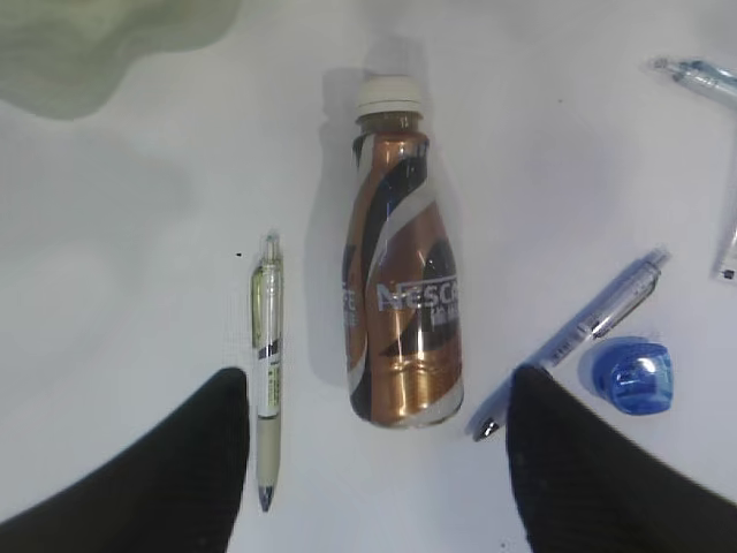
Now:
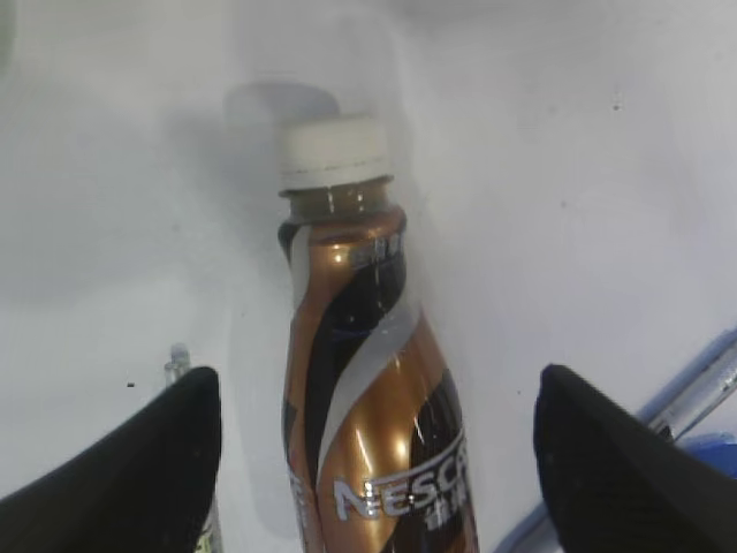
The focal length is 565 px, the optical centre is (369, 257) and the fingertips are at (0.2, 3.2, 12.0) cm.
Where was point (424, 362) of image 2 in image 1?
[434, 224]
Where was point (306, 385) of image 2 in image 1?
[364, 228]
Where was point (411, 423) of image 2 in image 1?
[425, 254]
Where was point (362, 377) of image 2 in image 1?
[398, 222]
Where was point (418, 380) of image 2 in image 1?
[431, 232]
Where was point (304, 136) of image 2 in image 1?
[375, 84]
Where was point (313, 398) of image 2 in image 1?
[368, 234]
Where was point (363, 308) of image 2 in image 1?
[402, 182]
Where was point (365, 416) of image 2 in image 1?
[398, 245]
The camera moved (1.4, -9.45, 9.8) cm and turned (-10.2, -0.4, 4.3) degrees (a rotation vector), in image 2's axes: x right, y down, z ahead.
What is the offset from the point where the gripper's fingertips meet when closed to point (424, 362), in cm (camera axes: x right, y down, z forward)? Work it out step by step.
In image 1: (434, 224)
Lens distortion: small
Corrected for the turn = (434, 224) rotated by (10.2, 0.4, -4.3) degrees = (433, 116)
Disparity in y = 116 - 362 = -246 px
Pixels from centre = 116 - 257 = -141 px
Depth = (focal length × move down - pixels from centre × move ahead) / disparity = (565 × (-9.45) - (-141) × 9.8) / (-246) = (-5339.25 - (-1381.8)) / (-246) = -3957.45 / (-246) = 16.1 cm
Right of the camera = (x - centre x) × depth / focal length = (424 - 369) × 16.1 / 565 = 1.6 cm
Down from the camera = (y - centre y) × depth / focal length = (362 - 257) × 16.1 / 565 = 3.0 cm
Offset = (right, down, depth) - fingertips = (1.6, 3.0, 16.1) - (0.2, 3.2, 12.0) = (1.4, -0.2, 4.1) cm
Is that point where the fingertips would close? no
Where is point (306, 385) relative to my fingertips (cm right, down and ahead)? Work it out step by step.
In image 1: (364, 228)
Lens distortion: small
Corrected for the turn = (364, 228) rotated by (10.2, 0.4, -4.3) degrees = (362, 126)
Disparity in y = 126 - 385 = -259 px
Pixels from centre = 126 - 257 = -131 px
Depth = (focal length × move down - pixels from centre × move ahead) / disparity = (565 × (-9.45) - (-131) × 9.8) / (-259) = (-5339.25 - (-1283.8)) / (-259) = -4055.45 / (-259) = 15.7 cm
Right of the camera = (x - centre x) × depth / focal length = (306 - 369) × 15.7 / 565 = -1.8 cm
Down from the camera = (y - centre y) × depth / focal length = (385 - 257) × 15.7 / 565 = 3.6 cm
Offset = (right, down, depth) - fingertips = (-1.8, 3.6, 15.7) - (0.2, 3.2, 12.0) = (-2.0, 0.4, 3.7) cm
Is that point where the fingertips would close? no
